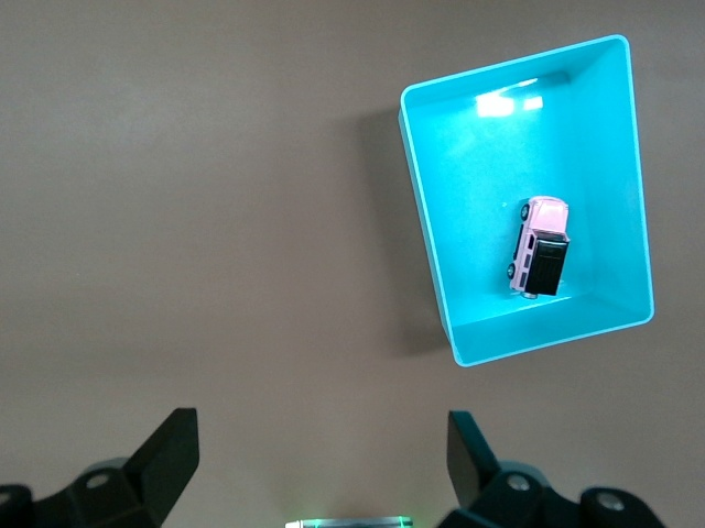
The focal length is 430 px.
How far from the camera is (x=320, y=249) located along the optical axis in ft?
1.867

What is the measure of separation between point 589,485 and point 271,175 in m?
0.666

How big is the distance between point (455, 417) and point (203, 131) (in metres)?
0.503

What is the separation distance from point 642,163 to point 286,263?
0.490m

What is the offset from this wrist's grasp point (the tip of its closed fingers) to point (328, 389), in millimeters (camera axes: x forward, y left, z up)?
(446, 27, -118)

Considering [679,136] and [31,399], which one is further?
[31,399]

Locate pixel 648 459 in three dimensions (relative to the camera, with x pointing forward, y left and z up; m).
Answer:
(0.649, -0.451, -0.298)

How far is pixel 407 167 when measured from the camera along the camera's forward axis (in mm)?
551

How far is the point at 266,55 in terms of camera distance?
518 mm

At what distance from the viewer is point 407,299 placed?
0.587 metres

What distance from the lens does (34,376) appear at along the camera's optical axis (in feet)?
1.939

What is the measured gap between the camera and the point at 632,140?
0.449 meters

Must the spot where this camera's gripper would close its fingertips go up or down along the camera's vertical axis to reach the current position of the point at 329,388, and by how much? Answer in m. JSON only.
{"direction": "down", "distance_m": 0.117}

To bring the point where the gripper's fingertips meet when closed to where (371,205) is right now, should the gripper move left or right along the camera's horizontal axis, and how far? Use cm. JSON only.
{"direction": "right", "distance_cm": 3.3}

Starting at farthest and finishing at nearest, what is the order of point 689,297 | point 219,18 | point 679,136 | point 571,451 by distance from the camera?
point 571,451
point 689,297
point 679,136
point 219,18

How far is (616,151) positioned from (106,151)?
61.3 centimetres

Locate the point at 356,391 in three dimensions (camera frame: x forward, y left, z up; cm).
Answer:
(61.2, -0.2, -18.0)

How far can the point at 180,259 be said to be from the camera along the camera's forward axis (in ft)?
1.854

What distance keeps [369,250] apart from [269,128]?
0.663 feet

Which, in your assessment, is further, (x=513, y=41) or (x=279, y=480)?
(x=279, y=480)

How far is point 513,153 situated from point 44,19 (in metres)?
0.595

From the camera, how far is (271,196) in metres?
0.553

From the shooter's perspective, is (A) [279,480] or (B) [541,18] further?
(A) [279,480]

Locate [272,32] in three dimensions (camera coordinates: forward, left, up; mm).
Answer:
(513, 100, 283)

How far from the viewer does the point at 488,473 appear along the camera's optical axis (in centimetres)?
11.3

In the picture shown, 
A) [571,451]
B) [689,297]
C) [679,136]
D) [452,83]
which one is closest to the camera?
[452,83]

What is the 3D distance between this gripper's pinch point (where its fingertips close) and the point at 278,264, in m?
0.422
